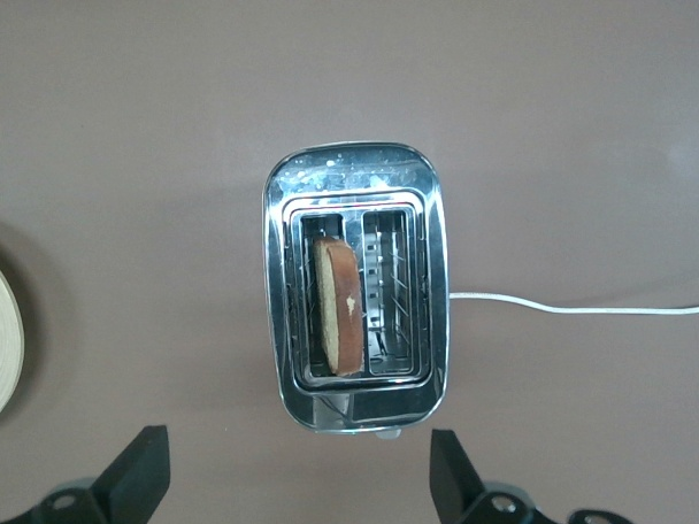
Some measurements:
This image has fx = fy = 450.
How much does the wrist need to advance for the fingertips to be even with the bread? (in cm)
16.4 cm

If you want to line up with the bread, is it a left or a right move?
right

